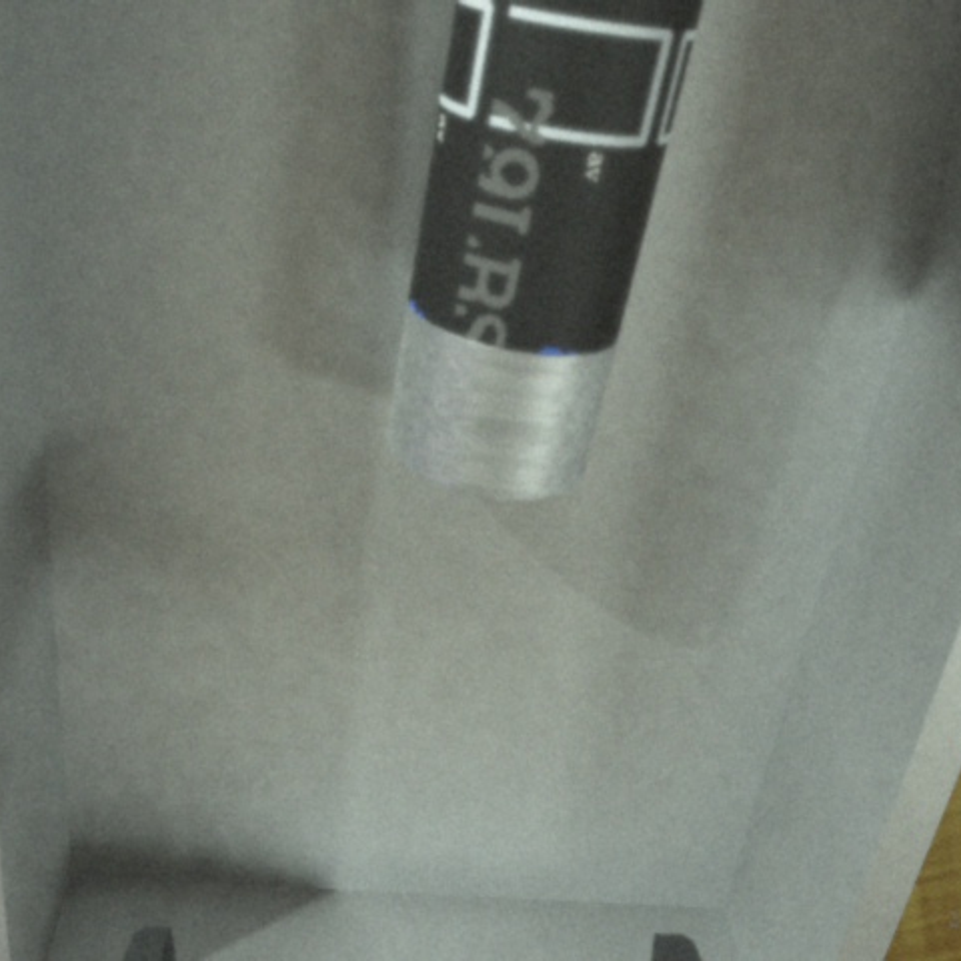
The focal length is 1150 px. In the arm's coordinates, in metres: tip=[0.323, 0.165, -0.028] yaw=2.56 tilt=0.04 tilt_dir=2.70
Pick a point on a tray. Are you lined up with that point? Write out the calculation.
Tray: at (365, 623)
Going straight down, the gripper lands at: (397, 672)
Error right in the picture ≈ -0.004 m
Error up in the picture ≈ 0.007 m
Picture right, in the arm's axes = (cos(yaw), sin(yaw)) = (cos(2.56), sin(2.56)) = (-0.836, 0.549)
Picture up, in the arm's axes = (-sin(yaw), cos(yaw)) = (-0.549, -0.836)
Move = error right × picture right + error up × picture up = -0.004 × (-0.836, 0.549) + 0.007 × (-0.549, -0.836) = (0.000, -0.008) m
Goal = tip + move = (0.323, 0.165) + (0.000, -0.008) = (0.323, 0.157) m
Distance to move = √(0.000² + (-0.008)²) = 0.008 m
Lined up (within 0.02 m)? 0.008 < 0.02, so yes
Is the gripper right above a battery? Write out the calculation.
Battery: at (533, 235)
Going straight down, the gripper lands at: (397, 672)
Error right in the picture ≈ 0.012 m
Error up in the picture ≈ 0.062 m
Picture right, in the arm's axes = (cos(yaw), sin(yaw)) = (cos(2.56), sin(2.56)) = (-0.836, 0.549)
Picture up, in the arm's axes = (-sin(yaw), cos(yaw)) = (-0.549, -0.836)
Move = error right × picture right + error up × picture up = 0.012 × (-0.836, 0.549) + 0.062 × (-0.549, -0.836) = (-0.044, -0.045) m
Goal = tip + move = (0.323, 0.165) + (-0.044, -0.045) = (0.279, 0.120) m
Distance to move = √((-0.044)² + (-0.045)²) = 0.063 m
Lined up (within 0.02 m)? 0.063 ≥ 0.02, so no
